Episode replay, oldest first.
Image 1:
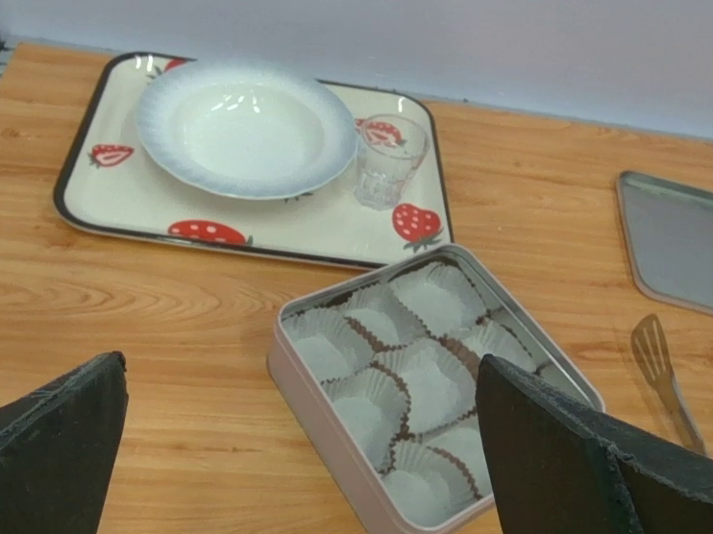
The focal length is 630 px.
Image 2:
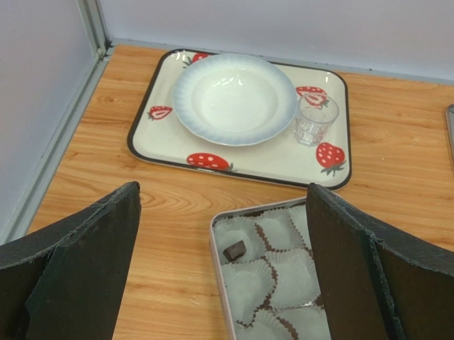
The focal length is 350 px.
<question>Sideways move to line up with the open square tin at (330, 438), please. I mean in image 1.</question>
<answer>1.7 cm right</answer>
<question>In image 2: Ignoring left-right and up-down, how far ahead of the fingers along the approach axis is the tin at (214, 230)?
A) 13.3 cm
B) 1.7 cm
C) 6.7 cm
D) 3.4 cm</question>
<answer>A</answer>
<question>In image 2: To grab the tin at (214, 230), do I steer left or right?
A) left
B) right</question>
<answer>A</answer>
